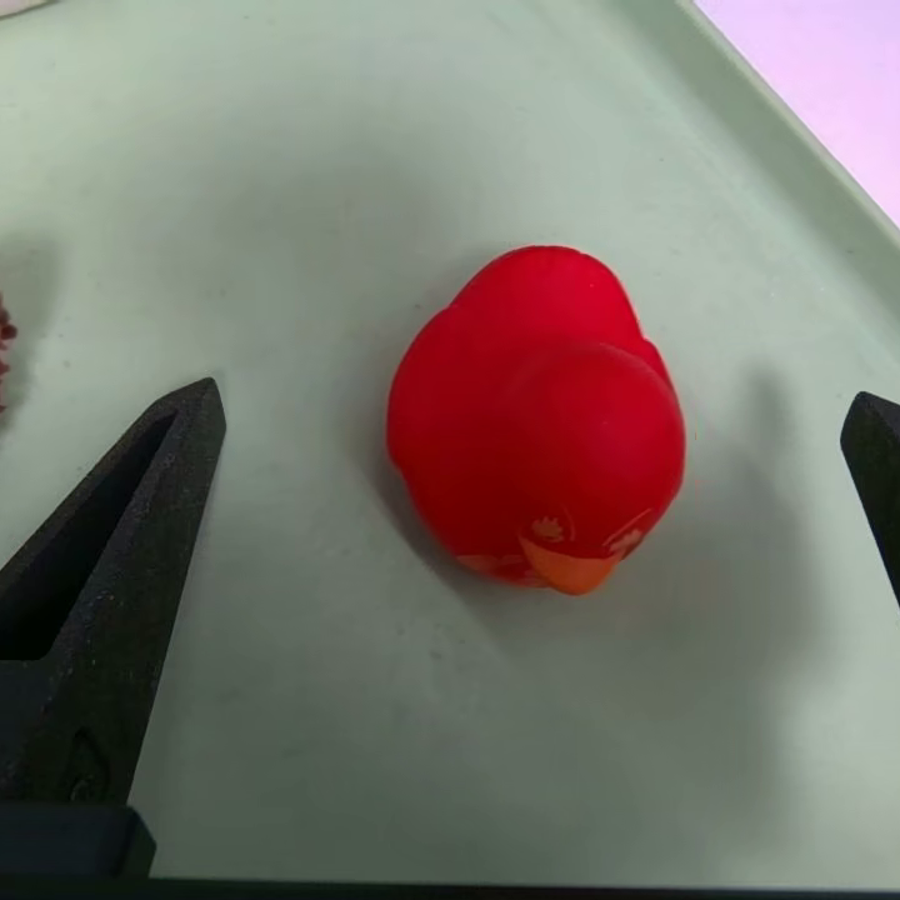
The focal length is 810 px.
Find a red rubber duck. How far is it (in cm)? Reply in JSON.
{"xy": [535, 416], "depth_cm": 9.9}
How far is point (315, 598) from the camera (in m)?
0.124
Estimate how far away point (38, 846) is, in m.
0.054
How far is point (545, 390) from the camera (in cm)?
10.0
